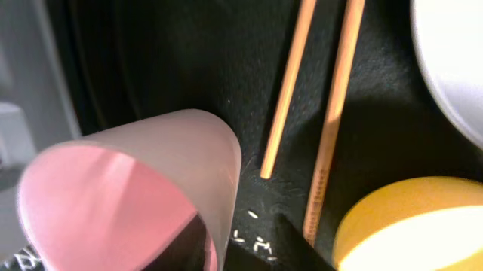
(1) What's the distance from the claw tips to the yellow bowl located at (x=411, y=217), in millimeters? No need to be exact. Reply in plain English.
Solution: I estimate 83 mm.
